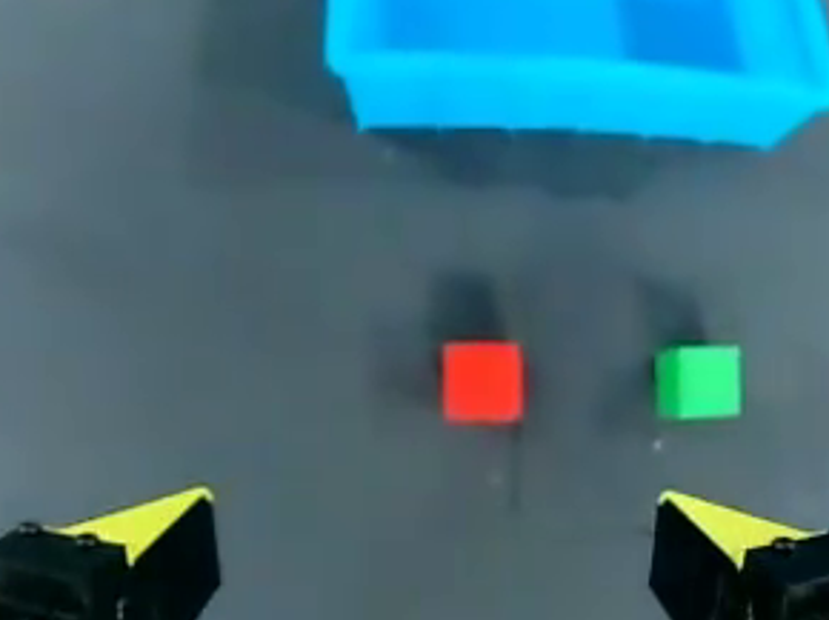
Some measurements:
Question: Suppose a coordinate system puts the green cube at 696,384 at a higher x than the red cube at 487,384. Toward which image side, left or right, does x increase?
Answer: right

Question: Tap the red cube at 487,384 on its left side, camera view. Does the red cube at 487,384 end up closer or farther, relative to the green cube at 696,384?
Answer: closer

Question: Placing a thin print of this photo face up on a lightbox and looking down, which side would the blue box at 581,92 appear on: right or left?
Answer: right

